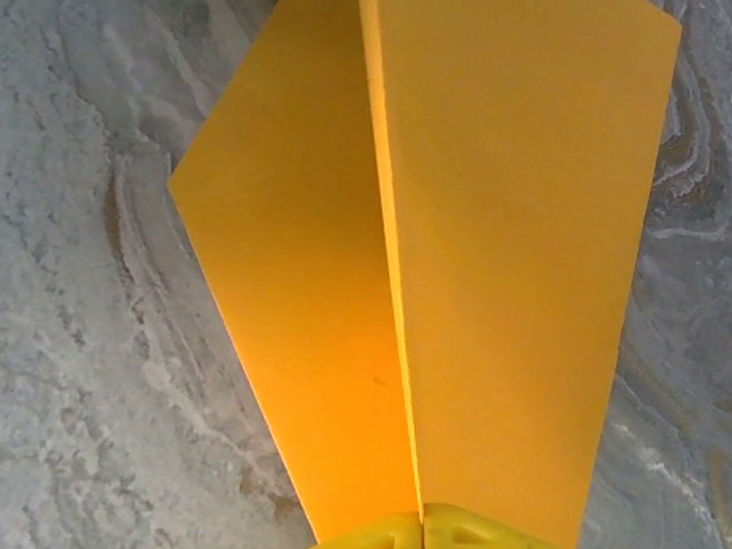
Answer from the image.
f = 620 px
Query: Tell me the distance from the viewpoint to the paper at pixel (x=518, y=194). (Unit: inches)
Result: The paper at pixel (x=518, y=194) sits about 5.4 in away.
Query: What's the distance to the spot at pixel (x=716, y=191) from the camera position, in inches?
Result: Maybe 5.8 in.
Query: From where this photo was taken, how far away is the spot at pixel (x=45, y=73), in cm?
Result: It's about 13.6 cm away.
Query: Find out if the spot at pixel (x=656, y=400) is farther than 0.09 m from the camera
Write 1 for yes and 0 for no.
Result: 1
